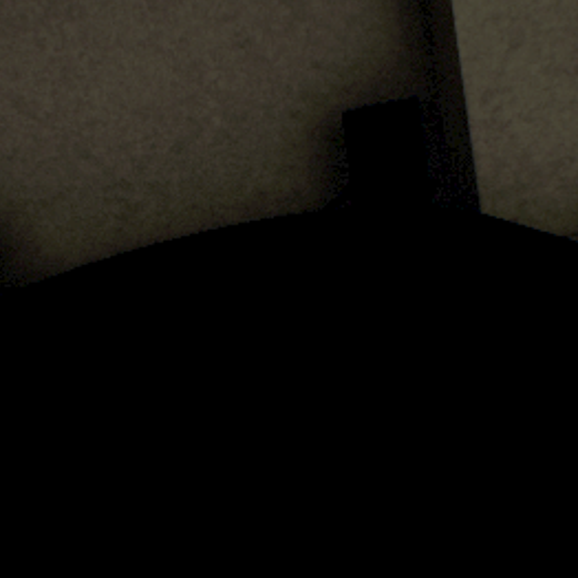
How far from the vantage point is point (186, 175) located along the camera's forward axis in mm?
4654

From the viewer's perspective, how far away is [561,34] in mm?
4502

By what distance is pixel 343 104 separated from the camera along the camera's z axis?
15.6 feet

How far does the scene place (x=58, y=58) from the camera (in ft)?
14.2

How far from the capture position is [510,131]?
15.0 ft

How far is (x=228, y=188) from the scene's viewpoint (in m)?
4.73

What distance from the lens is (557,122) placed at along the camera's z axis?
15.2 feet

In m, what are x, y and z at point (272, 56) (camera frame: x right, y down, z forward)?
(-0.14, -1.49, 4.59)

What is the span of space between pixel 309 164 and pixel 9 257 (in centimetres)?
210

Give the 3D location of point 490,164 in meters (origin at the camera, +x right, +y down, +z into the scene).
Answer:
(1.22, -0.77, 4.61)

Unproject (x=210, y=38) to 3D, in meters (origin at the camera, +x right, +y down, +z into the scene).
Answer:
(-0.52, -1.58, 4.49)

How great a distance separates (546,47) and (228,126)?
6.43 ft

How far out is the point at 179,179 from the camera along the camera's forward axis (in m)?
4.65

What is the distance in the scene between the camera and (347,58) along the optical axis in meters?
4.68
